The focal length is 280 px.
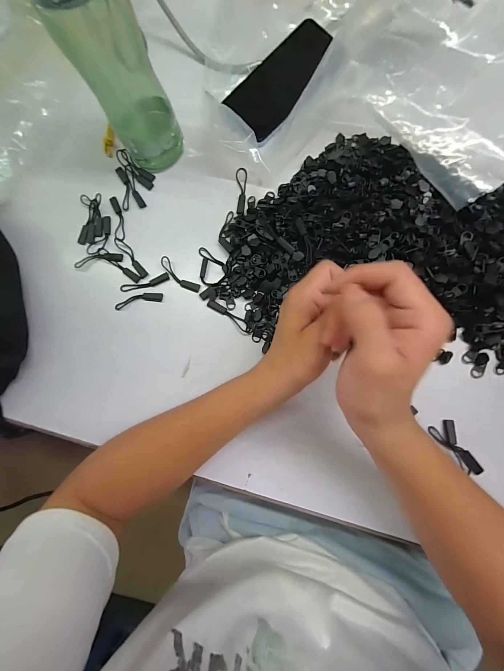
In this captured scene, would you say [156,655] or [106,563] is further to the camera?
[106,563]

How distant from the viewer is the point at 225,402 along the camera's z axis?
0.825ft

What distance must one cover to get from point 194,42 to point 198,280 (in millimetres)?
311

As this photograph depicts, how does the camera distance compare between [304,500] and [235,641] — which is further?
[304,500]

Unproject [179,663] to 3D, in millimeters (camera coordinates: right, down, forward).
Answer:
(-51, 230, 199)

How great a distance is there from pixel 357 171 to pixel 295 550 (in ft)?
1.431

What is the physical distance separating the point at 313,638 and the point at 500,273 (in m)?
0.393

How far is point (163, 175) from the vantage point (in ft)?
1.195

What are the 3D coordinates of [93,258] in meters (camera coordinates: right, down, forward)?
(-0.199, -0.098, 0.358)

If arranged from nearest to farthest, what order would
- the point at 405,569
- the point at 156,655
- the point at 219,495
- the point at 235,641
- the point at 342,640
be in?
the point at 156,655 → the point at 235,641 → the point at 342,640 → the point at 405,569 → the point at 219,495

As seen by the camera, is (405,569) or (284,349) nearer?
(284,349)

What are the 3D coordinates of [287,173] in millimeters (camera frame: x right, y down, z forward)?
(42, -194, 340)

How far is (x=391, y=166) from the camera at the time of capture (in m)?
0.323

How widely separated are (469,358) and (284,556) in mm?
294

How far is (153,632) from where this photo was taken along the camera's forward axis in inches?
8.79

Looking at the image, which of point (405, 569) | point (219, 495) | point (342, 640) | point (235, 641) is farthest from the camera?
point (219, 495)

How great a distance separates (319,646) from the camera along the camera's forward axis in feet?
0.833

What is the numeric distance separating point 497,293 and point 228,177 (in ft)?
1.065

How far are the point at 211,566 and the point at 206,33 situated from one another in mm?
642

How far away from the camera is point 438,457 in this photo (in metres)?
0.210

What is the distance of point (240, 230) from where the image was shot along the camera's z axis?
0.336 metres

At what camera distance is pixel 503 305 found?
0.951ft

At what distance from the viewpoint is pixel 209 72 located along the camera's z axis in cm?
36.5
